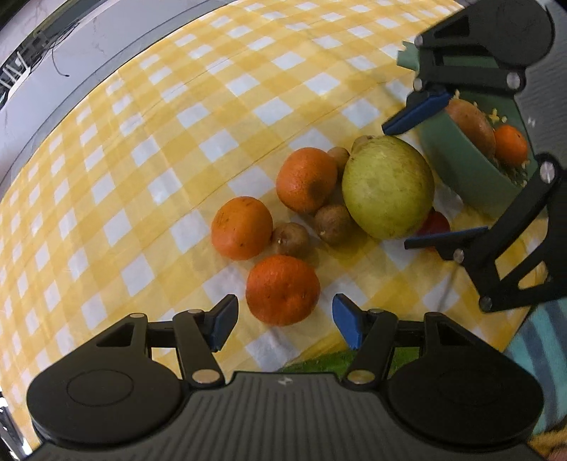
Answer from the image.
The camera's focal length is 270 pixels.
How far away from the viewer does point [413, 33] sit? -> Approximately 0.262 metres.
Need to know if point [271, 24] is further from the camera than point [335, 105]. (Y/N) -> Y.
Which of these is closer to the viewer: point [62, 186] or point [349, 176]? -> Point [349, 176].
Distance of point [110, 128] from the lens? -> Approximately 0.253 metres.
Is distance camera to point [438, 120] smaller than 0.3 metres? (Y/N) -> Y.
